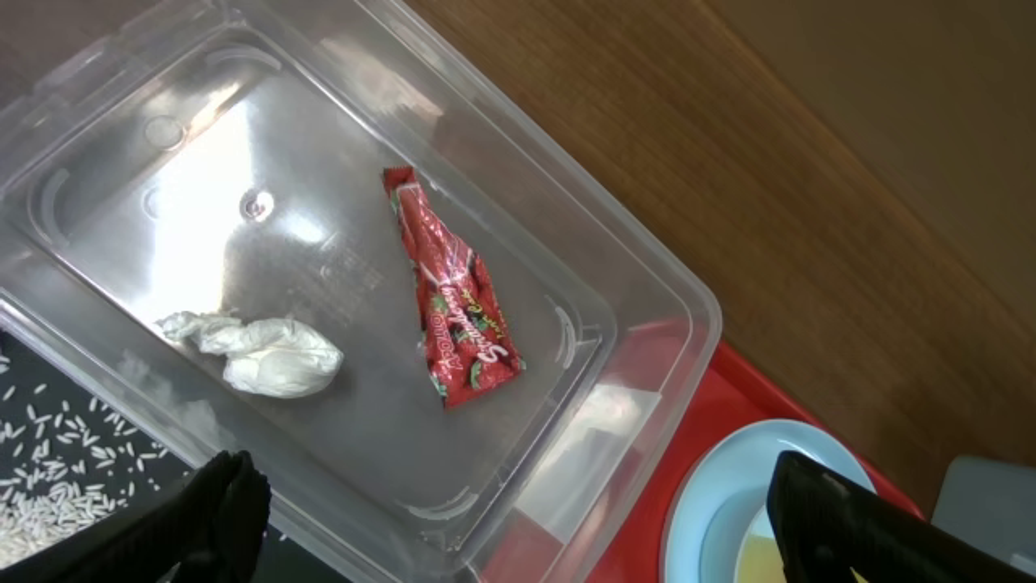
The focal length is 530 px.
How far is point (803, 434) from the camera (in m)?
0.360
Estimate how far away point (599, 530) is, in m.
0.213
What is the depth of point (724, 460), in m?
0.345
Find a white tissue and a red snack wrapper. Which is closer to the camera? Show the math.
White tissue: at (282, 358), depth ≈ 24.6 cm
Red snack wrapper: at (473, 357), depth ≈ 29.6 cm
Compare the depths: 24.6 < 29.6
Answer: white tissue
